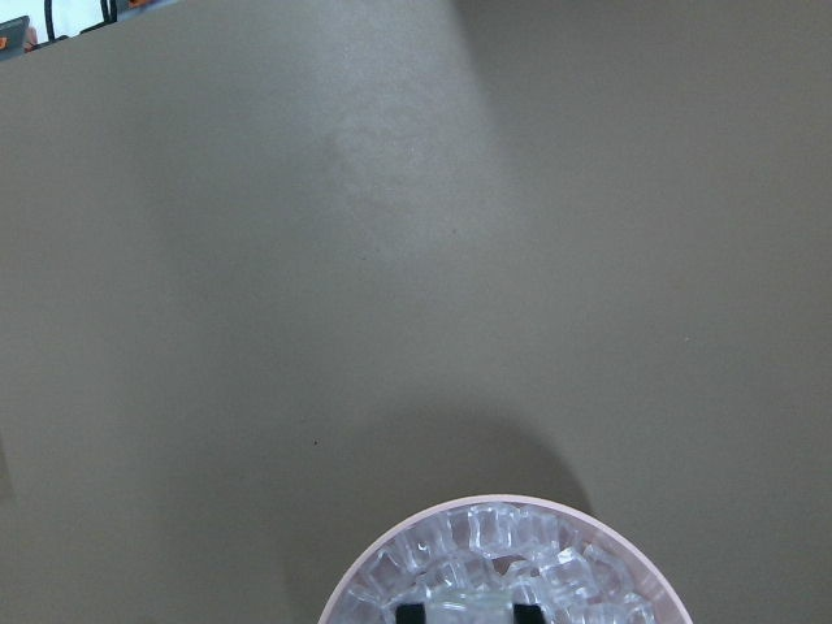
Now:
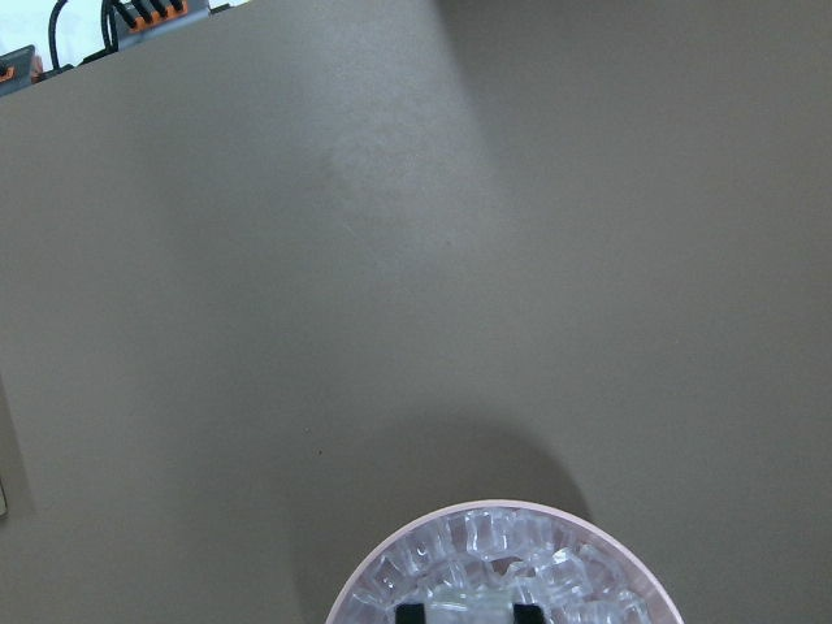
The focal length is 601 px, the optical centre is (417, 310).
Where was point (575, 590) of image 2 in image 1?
[579, 592]
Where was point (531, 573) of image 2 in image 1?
[534, 573]
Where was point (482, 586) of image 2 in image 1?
[483, 586]
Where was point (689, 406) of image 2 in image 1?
[697, 405]
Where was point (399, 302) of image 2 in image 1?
[402, 290]
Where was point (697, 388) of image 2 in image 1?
[706, 387]
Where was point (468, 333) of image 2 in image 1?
[472, 324]
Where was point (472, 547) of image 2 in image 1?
[475, 544]
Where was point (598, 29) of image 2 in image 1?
[614, 17]
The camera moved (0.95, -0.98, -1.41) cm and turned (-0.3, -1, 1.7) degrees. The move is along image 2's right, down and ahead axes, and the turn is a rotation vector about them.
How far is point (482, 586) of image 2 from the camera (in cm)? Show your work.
Match in image 1: (483, 586)
Lens distortion: small
Corrected for the turn = (483, 586) rotated by (0.3, 1, -1.7) degrees = (502, 581)
Parallax in x = 502 - 482 = 20 px
Pixels from centre = 502 - 417 = 85 px
Depth = (focal length * move right - pixels from centre * move ahead) / parallax = (601 * 0.95 - 85 * (-1.41)) / 20 = (570.95 - (-119.85)) / 20 = 690.8 / 20 = 34.5 cm
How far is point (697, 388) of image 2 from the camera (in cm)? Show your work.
Match in image 1: (706, 387)
Lens distortion: small
Corrected for the turn = (706, 387) rotated by (0.3, 1, -1.7) degrees = (721, 376)
Parallax in x = 721 - 697 = 24 px
Pixels from centre = 721 - 417 = 304 px
Depth = (focal length * move right - pixels from centre * move ahead) / parallax = (601 * 0.95 - 304 * (-1.41)) / 24 = (570.95 - (-428.64)) / 24 = 999.59 / 24 = 41.6 cm
